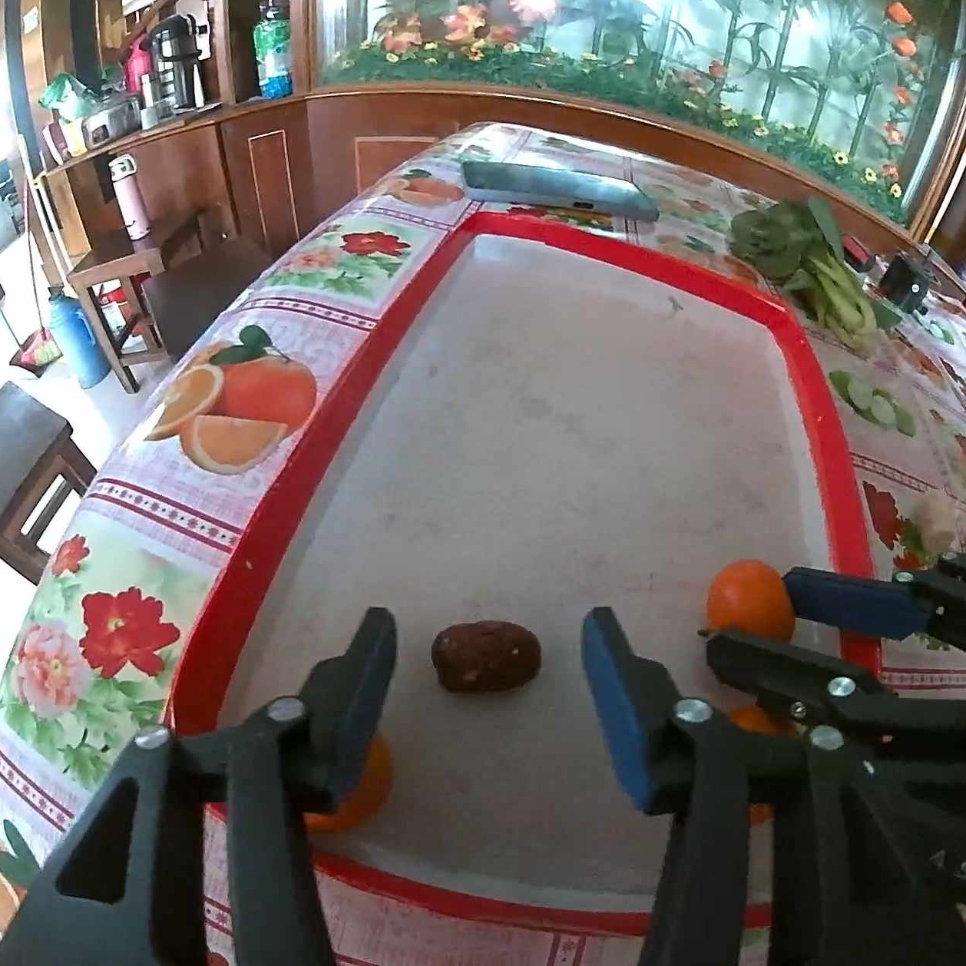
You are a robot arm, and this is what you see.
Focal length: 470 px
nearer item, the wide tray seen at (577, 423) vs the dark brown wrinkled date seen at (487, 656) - The dark brown wrinkled date.
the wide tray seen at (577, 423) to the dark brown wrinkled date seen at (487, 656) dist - 107 millimeters.
